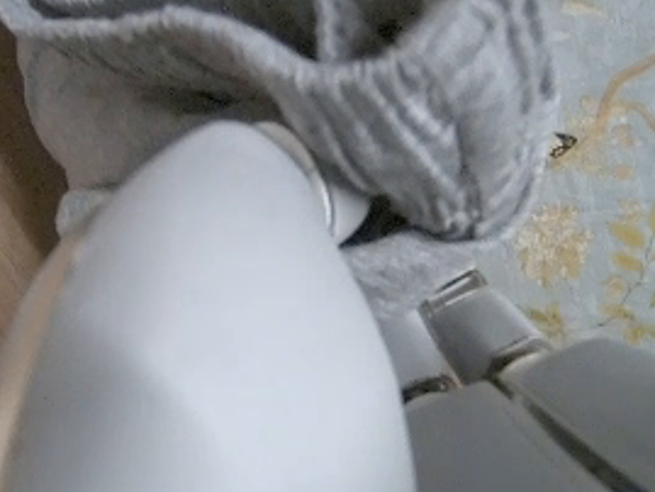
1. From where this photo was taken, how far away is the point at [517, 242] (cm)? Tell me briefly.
It's 61 centimeters away.
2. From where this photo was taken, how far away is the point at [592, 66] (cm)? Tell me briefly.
It's 49 centimeters away.
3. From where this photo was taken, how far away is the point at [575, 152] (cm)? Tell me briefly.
It's 53 centimeters away.
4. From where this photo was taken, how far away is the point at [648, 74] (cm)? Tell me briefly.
It's 48 centimeters away.
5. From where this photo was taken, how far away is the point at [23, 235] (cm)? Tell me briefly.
It's 23 centimeters away.
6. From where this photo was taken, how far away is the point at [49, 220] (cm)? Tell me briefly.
It's 24 centimeters away.
